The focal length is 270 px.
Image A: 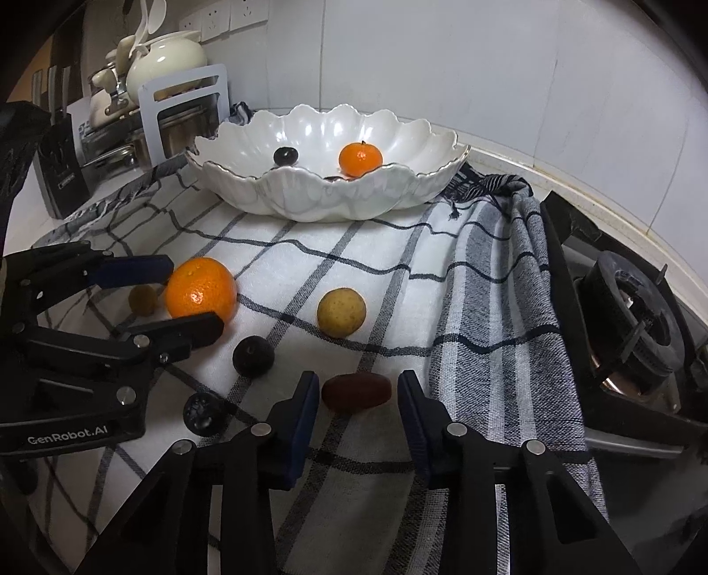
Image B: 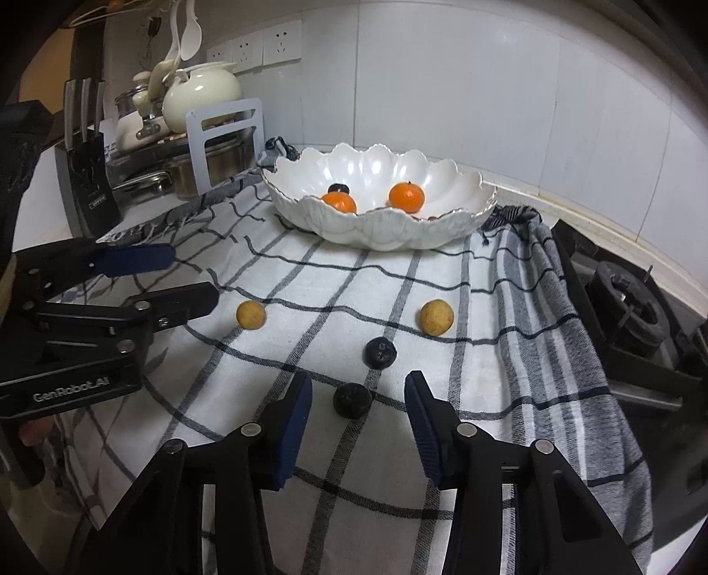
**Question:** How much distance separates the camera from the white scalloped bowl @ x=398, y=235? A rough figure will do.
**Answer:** 226 mm

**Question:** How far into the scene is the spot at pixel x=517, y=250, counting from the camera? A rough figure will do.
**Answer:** 292 mm

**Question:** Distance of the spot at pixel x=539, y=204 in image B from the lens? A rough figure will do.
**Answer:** 368 mm

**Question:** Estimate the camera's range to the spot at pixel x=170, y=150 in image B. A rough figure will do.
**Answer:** 336 mm

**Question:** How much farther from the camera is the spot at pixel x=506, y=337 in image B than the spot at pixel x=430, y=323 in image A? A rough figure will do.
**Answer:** 24 mm

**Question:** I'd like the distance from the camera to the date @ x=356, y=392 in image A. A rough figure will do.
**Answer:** 114 mm

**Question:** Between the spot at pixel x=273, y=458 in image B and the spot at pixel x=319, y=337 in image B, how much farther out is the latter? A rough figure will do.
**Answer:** 130 mm

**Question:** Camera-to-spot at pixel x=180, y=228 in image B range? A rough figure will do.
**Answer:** 317 mm

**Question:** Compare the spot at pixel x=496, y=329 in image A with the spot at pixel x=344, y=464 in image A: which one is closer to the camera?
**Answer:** the spot at pixel x=344, y=464 in image A

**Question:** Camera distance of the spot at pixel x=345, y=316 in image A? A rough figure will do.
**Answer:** 140 mm

